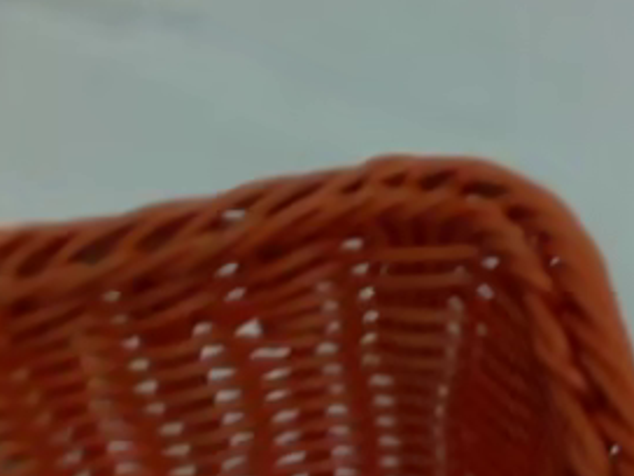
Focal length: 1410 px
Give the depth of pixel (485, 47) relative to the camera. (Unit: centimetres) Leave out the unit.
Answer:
66
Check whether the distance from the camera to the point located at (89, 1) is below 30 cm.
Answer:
no
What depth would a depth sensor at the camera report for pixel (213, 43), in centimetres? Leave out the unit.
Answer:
60
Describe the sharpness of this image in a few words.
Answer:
Soft and somewhat blurry.
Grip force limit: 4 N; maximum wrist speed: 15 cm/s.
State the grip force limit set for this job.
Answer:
The grip force limit is 4 N.
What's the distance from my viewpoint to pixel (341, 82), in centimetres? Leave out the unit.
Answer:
60
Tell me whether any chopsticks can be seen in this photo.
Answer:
No, none visible.
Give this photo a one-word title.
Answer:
Basket
